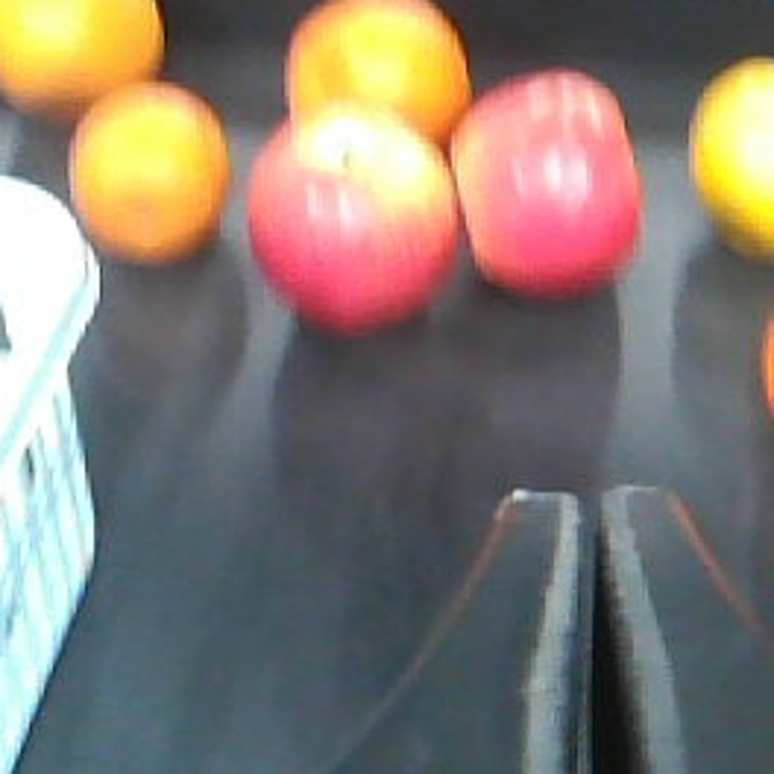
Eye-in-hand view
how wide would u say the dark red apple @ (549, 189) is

around 7.9 cm

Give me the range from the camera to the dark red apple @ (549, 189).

around 62.6 cm

